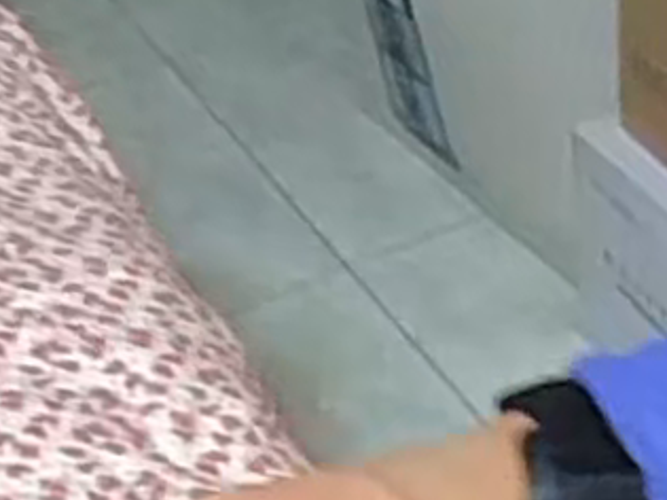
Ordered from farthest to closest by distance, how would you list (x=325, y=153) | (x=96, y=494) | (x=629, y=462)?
(x=325, y=153), (x=96, y=494), (x=629, y=462)

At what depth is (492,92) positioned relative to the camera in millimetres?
1459

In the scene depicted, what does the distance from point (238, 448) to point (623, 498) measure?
377 millimetres

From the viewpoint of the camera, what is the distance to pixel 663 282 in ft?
4.210

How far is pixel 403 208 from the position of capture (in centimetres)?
163.4

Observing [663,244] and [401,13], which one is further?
[401,13]

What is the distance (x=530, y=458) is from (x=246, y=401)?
0.389 m

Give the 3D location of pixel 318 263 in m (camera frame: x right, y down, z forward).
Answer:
(-0.014, 0.013, 1.574)

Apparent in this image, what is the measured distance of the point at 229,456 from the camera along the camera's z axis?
0.710 m

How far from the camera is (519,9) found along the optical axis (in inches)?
54.25

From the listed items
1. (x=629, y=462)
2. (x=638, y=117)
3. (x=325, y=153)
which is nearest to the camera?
(x=629, y=462)

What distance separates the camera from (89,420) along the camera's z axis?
0.707 m

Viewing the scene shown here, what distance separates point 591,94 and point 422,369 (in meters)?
0.294

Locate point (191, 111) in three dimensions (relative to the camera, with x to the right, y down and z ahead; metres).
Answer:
(-0.155, -0.153, 1.753)

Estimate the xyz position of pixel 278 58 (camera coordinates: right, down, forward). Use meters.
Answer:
(-0.064, -0.223, 1.845)

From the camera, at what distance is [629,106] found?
1240 millimetres

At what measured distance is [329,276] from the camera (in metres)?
1.564

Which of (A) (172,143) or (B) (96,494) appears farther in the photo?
(A) (172,143)

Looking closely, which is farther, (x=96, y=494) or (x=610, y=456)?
(x=96, y=494)

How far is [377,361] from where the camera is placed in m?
1.460

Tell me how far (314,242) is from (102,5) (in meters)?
0.531

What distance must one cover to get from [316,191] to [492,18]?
341 millimetres

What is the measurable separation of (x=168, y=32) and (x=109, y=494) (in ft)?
4.239
